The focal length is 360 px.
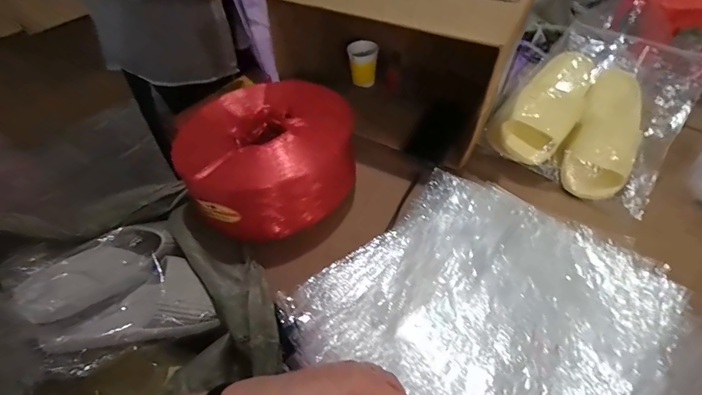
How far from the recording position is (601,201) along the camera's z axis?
611mm

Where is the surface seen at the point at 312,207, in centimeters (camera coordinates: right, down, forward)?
(-6.1, 1.6, 57.4)

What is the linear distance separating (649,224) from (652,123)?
0.18m

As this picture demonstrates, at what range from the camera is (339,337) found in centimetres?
44.8

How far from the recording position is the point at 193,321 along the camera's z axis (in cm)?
50.8

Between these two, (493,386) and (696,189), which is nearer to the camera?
(493,386)

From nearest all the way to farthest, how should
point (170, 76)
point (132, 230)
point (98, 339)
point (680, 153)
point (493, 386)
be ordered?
1. point (493, 386)
2. point (98, 339)
3. point (132, 230)
4. point (680, 153)
5. point (170, 76)

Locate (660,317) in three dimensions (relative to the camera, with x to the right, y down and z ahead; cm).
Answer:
(38.1, 14.8, 44.2)

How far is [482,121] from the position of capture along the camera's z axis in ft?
1.97

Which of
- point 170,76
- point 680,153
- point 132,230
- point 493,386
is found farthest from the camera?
point 170,76

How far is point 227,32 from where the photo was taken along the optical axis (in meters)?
0.88

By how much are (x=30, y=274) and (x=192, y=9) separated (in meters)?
0.58

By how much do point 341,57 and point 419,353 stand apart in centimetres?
64.6

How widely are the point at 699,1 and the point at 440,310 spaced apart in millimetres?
2003

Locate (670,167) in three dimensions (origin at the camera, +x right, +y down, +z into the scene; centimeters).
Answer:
(58.1, -5.5, 65.3)

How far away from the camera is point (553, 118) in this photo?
62.6cm

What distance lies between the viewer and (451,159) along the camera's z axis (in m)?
0.66

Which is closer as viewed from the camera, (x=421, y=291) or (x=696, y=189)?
(x=421, y=291)

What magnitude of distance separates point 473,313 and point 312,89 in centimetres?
42.8

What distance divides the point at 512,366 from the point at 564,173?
1.172 ft

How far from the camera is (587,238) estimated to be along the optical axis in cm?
52.3

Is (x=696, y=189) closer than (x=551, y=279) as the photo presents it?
No

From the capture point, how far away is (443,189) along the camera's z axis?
0.57 m
